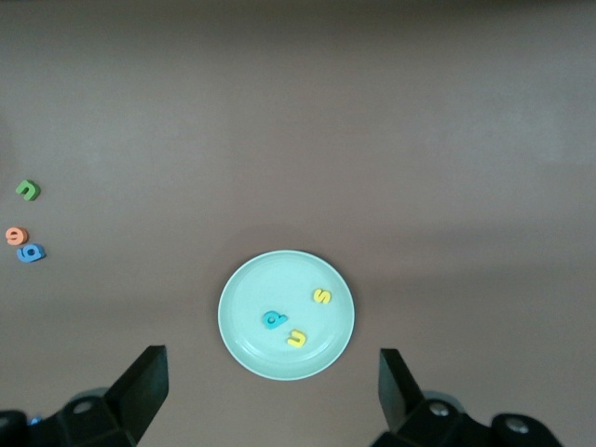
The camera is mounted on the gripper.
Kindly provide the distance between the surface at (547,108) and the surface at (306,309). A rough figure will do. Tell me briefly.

Straight line: 454 millimetres.

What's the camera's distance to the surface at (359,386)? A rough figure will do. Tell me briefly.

565 millimetres, roughly.

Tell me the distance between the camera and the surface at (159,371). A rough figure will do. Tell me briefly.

143 millimetres, roughly.

